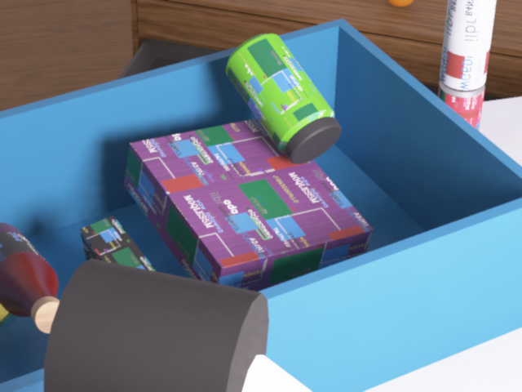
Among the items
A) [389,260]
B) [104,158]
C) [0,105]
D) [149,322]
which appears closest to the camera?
[149,322]

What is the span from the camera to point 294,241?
1.396 metres

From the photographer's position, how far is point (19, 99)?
3.195 m

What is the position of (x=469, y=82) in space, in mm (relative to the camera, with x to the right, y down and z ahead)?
(238, -129, 1572)

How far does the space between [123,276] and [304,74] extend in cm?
69.8

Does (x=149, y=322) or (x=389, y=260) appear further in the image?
(x=389, y=260)

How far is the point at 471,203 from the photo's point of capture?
1485 mm

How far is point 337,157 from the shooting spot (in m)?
1.703

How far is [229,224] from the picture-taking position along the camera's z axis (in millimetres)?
1397

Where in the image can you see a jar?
(283, 98)

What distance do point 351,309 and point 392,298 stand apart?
0.155 feet

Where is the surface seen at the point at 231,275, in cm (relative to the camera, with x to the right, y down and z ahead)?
(-2.9, 7.9, 136.0)

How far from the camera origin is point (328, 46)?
163.8 centimetres

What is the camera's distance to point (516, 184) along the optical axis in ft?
4.590

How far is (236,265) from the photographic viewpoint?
135.3 cm

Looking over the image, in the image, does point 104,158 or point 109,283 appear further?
point 104,158

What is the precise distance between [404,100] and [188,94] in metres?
0.245

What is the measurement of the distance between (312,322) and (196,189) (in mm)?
226
